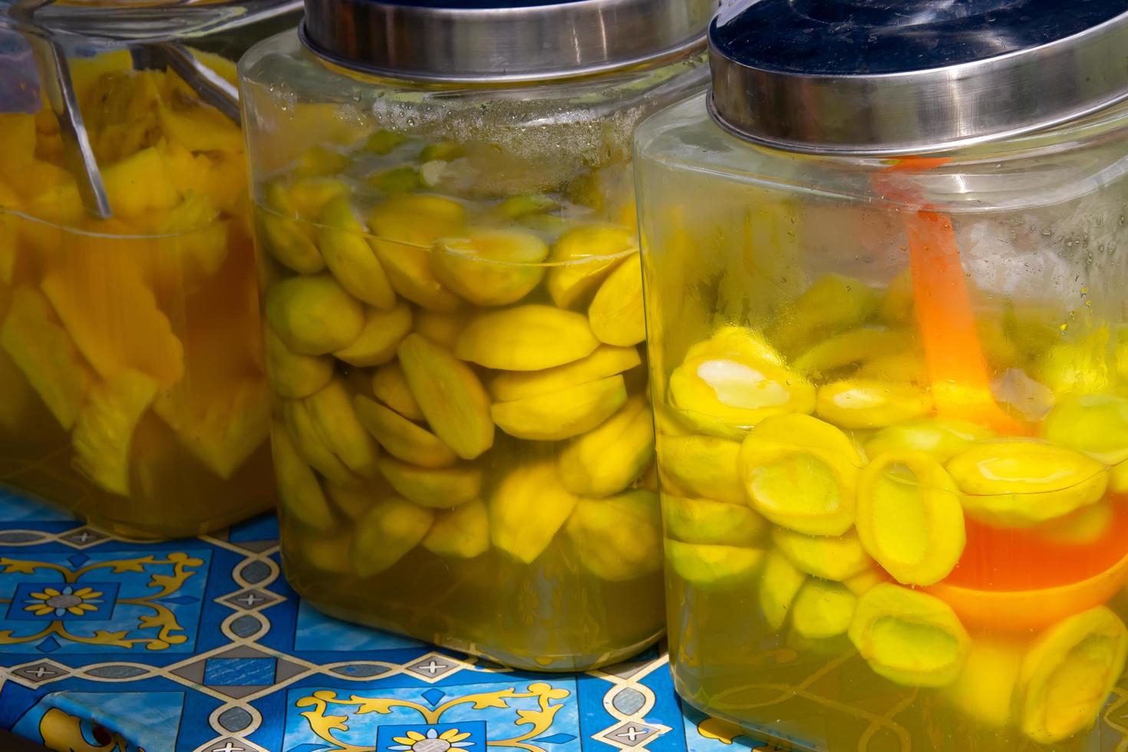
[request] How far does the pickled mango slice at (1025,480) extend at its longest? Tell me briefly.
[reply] Looks like 58 mm.
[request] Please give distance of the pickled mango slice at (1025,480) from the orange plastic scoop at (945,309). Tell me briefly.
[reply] Roughly 71 mm in a straight line.
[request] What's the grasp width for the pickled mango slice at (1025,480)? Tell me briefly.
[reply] Maybe 33 mm.
